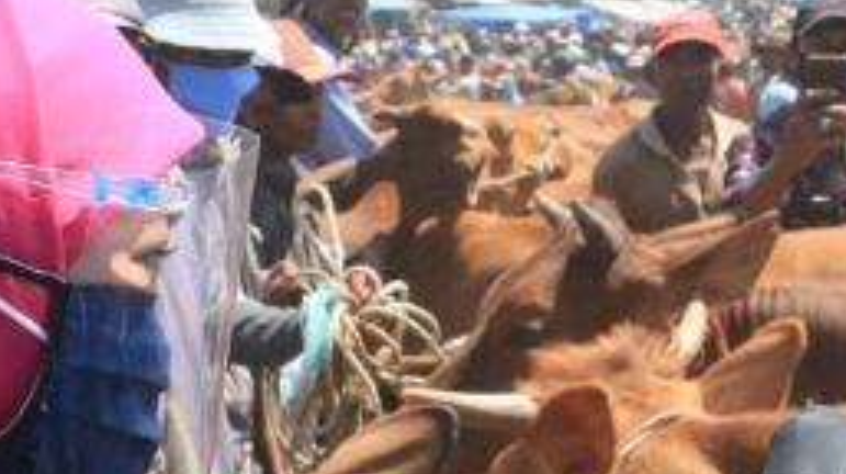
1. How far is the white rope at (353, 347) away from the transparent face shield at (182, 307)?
151 centimeters
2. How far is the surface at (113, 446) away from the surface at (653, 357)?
197 centimeters
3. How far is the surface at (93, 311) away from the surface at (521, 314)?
191 centimeters
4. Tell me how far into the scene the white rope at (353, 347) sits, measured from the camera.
280 centimeters
